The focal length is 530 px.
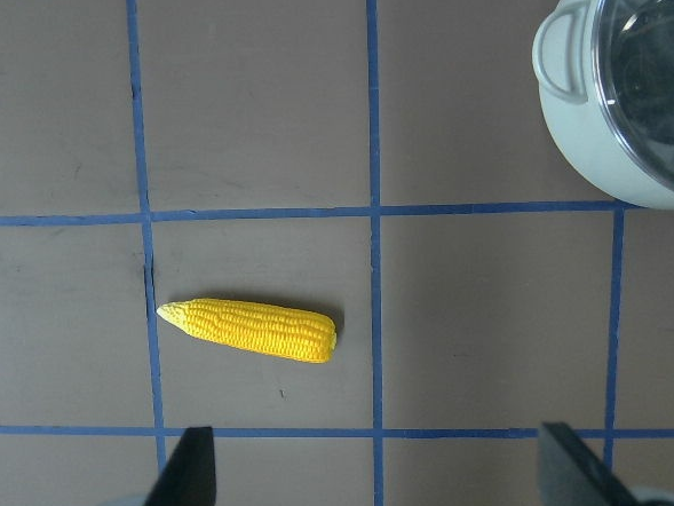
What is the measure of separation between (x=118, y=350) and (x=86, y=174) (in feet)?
0.63

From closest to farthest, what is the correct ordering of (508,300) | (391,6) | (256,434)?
(391,6)
(508,300)
(256,434)

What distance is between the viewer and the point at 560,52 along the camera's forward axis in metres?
0.41

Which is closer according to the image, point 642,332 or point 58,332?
point 642,332

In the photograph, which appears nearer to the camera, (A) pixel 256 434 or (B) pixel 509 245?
(B) pixel 509 245

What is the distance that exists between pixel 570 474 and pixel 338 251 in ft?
1.40

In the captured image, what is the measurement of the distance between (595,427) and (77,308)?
56.4 cm

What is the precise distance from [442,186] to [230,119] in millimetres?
224

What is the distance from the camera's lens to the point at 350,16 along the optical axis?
1.684 feet

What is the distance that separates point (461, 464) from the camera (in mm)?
569

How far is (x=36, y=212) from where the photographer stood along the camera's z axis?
559mm

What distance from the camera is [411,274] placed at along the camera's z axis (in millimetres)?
545

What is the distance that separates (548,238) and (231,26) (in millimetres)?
380

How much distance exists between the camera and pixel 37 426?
1.949 feet

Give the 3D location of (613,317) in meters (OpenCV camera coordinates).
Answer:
(0.280, 0.065, 0.539)

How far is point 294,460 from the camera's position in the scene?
0.58m

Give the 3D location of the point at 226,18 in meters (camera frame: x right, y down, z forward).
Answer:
(-0.110, -0.232, 0.520)

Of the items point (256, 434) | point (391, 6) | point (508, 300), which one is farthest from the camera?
point (256, 434)

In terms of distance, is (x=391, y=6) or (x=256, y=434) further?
(x=256, y=434)

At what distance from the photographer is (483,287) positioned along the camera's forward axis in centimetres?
54.2

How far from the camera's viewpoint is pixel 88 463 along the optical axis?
59.6 centimetres

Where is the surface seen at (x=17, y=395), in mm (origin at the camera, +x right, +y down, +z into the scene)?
(-357, 159, 590)

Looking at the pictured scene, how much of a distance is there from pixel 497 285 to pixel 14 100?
53.5 cm
